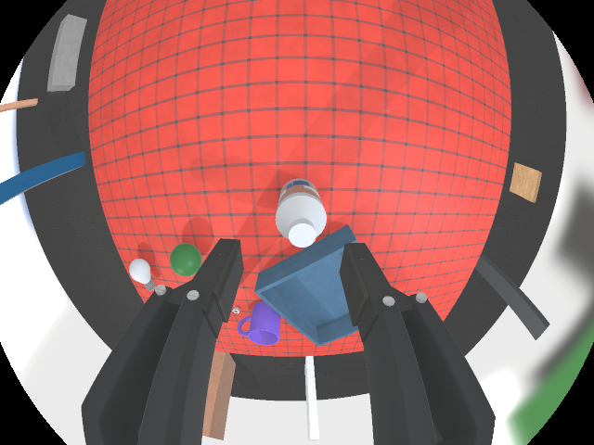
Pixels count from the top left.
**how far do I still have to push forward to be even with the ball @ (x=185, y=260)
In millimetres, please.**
About 172 mm along the axis.

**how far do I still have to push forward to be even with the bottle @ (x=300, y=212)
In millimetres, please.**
About 122 mm along the axis.

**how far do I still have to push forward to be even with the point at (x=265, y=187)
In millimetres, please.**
About 235 mm along the axis.

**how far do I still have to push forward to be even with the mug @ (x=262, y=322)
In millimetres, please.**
About 163 mm along the axis.

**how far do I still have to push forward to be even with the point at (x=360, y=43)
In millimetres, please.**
About 244 mm along the axis.

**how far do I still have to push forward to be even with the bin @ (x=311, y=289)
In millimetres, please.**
About 227 mm along the axis.

